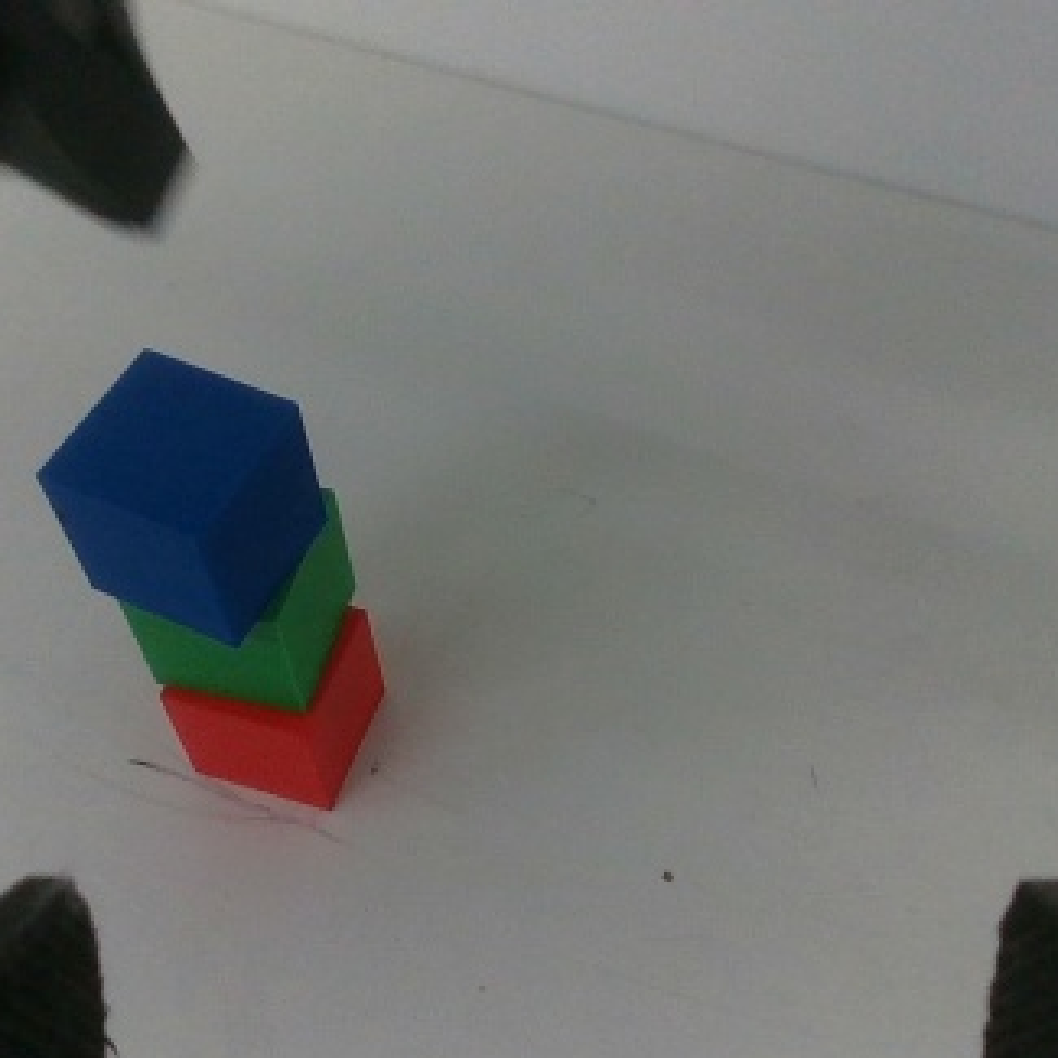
- nearer item, the red cube at (278,750) vs the blue cube at (183,489): blue cube
- the blue cube at (183,489)_width (cm): 7.1
- the red cube at (278,750) / the green cube at (262,672) distance (cm): 3.9
